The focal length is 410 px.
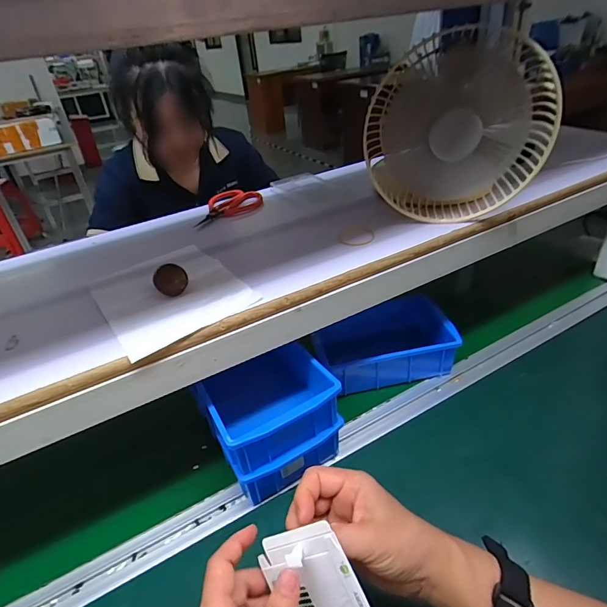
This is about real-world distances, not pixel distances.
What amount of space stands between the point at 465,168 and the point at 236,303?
332 mm

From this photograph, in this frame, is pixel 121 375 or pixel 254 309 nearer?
pixel 121 375

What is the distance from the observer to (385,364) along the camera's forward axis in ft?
1.855

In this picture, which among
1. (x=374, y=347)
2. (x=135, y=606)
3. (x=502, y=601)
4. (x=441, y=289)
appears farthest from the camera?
(x=441, y=289)

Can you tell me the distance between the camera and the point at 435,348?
563 millimetres

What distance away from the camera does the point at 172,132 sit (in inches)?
32.81

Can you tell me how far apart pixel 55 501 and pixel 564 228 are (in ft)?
3.689

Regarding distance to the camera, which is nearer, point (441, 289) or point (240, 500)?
point (240, 500)

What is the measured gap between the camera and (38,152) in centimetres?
223.5

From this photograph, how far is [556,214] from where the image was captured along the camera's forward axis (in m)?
0.532

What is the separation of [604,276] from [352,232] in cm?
55.5

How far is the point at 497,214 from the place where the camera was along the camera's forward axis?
503 millimetres

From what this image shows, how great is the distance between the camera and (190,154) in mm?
924

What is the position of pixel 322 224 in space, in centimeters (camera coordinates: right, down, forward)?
(2.4, -9.9, 50.7)

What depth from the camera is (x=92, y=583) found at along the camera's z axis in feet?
1.362

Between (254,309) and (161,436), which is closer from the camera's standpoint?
(254,309)

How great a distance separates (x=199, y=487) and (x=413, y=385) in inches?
21.69

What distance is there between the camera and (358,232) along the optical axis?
489mm

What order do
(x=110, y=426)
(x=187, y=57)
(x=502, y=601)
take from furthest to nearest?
1. (x=110, y=426)
2. (x=187, y=57)
3. (x=502, y=601)

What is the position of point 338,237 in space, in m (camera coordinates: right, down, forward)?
(0.041, -0.079, 0.487)

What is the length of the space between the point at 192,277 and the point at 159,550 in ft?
0.964

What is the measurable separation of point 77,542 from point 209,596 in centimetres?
67.1

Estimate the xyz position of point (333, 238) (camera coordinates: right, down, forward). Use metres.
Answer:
(0.036, -0.078, 0.486)
